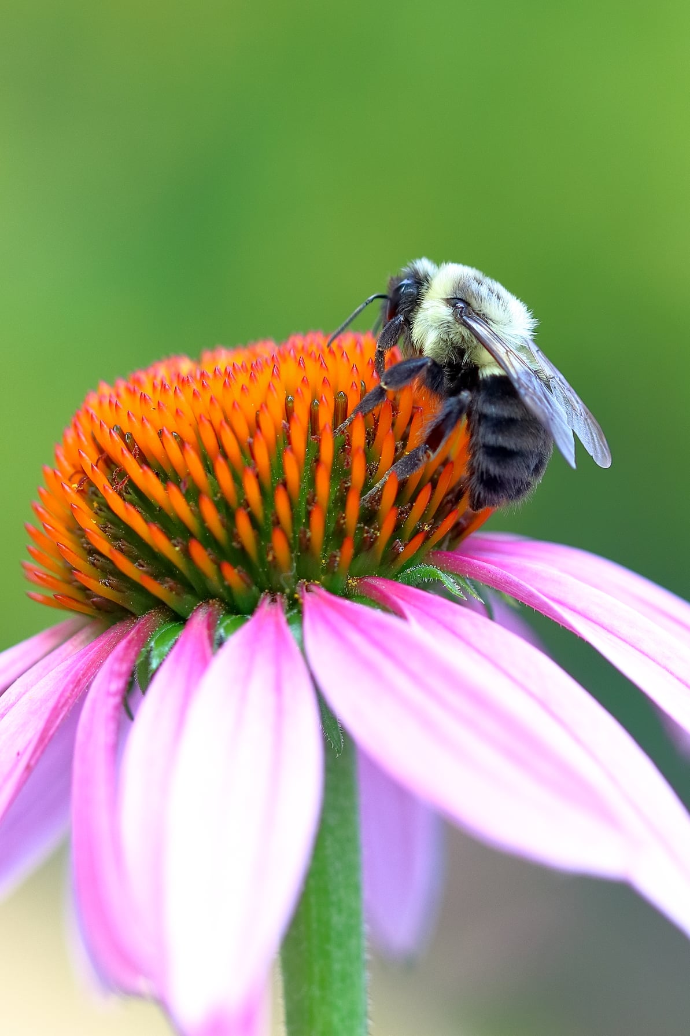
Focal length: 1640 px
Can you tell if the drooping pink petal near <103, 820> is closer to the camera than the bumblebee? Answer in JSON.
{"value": true}
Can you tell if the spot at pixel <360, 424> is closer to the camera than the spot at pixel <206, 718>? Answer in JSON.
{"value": false}
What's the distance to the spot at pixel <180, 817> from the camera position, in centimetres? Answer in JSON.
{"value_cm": 10}
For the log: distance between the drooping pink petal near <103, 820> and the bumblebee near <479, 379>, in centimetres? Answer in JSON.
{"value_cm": 5}
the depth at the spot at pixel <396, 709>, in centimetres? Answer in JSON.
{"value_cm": 10}
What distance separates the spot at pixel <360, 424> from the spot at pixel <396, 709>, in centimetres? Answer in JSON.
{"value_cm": 3}
